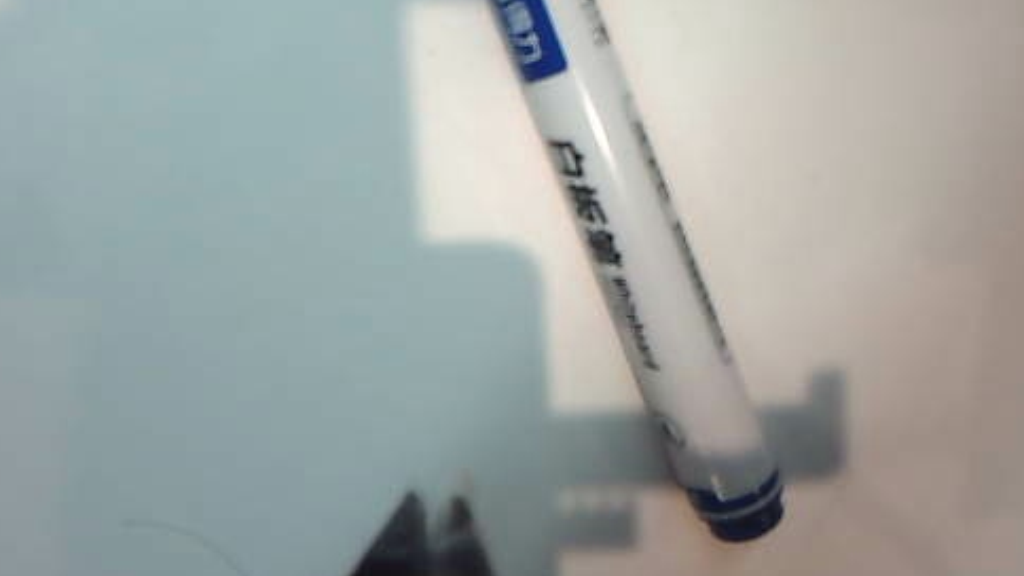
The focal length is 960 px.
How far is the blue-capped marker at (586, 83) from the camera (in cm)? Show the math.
Real size: about 1.5 cm
Opposite edges: (530, 106), (622, 70)
Apparent size = sqrt((622 - 530)^2 + (106 - 70)^2) = 99 px
Depth = focal length * real size / apparent size = 960 * 1.5 / 99 = 14.5 cm
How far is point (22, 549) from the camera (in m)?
0.158
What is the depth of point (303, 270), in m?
0.156
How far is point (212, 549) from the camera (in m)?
0.160
